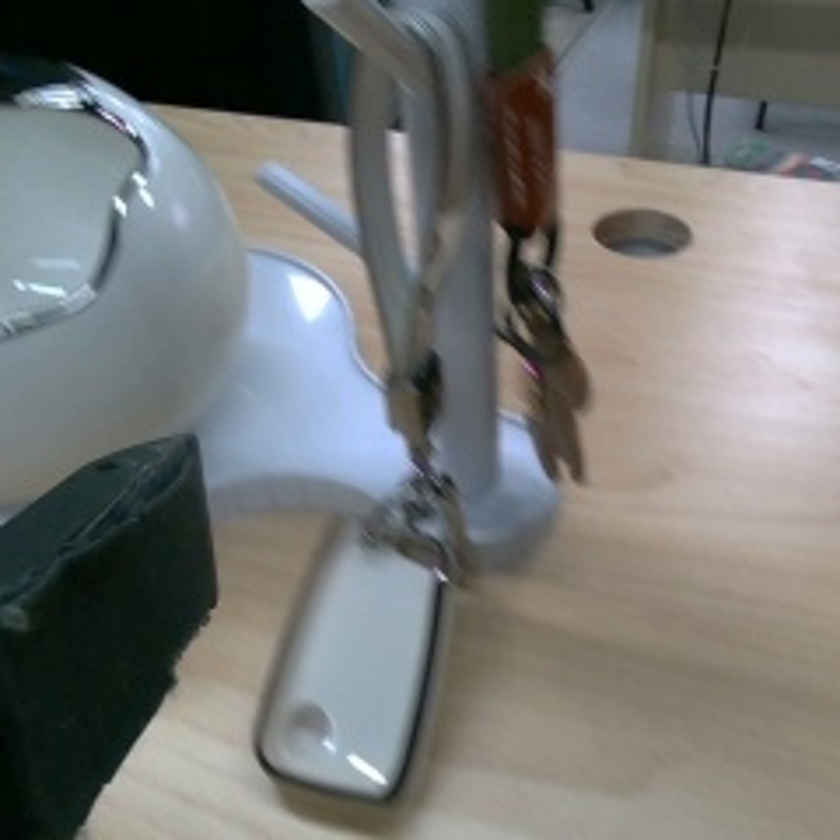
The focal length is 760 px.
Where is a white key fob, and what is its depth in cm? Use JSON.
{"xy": [358, 670], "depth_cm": 18.6}
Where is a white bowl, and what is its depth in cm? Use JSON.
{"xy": [12, 260], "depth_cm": 26.1}
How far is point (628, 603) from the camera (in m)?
0.222
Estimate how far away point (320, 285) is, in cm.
32.4
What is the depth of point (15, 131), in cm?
24.0
